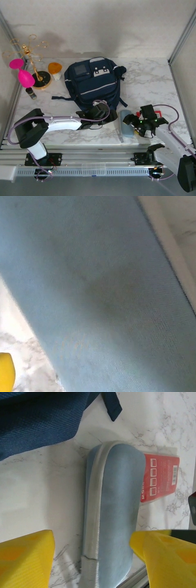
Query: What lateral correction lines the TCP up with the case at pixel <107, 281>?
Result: left 0.5 cm
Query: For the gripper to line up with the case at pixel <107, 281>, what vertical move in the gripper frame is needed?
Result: up 3.5 cm
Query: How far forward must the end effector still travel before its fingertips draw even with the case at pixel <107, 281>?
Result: approximately 0.6 cm
